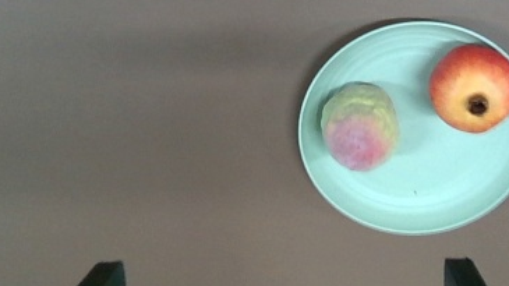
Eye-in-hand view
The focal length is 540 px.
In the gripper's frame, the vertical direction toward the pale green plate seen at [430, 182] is down.
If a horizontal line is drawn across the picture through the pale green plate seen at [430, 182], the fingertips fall below it.
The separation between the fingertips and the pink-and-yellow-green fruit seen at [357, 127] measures 31.7cm.
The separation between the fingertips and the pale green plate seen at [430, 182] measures 41.8cm.
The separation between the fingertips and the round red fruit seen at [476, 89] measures 31.3cm.
